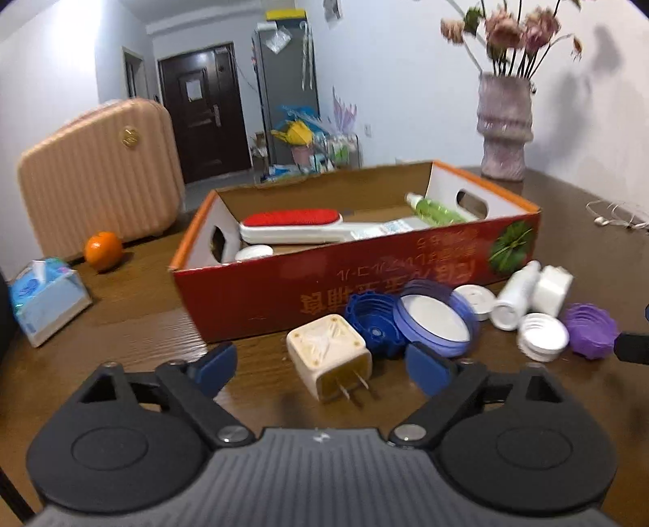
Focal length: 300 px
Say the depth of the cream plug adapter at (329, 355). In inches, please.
6.8in.
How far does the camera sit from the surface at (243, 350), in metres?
0.226m.
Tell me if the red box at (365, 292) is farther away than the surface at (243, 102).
No.
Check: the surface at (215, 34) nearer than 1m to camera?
No.
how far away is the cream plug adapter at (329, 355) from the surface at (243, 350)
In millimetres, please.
86mm.
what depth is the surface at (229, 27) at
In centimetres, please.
327.8cm.
